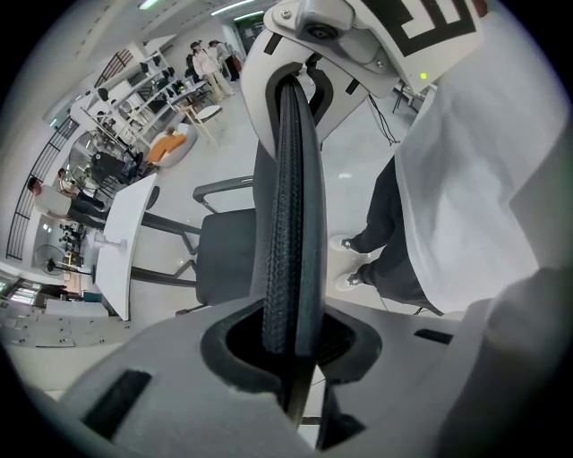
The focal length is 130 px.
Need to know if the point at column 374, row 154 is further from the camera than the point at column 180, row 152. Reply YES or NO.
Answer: NO
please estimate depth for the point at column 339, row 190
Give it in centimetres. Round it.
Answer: The point at column 339, row 190 sits about 113 centimeters away.
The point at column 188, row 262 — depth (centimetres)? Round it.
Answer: 111 centimeters or so.
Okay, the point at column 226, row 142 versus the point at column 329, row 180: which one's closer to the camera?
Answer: The point at column 329, row 180, by the look of it.
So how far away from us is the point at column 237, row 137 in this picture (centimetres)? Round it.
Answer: About 168 centimeters.
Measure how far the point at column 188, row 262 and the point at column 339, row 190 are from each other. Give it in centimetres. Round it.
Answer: Somewhere around 155 centimeters.
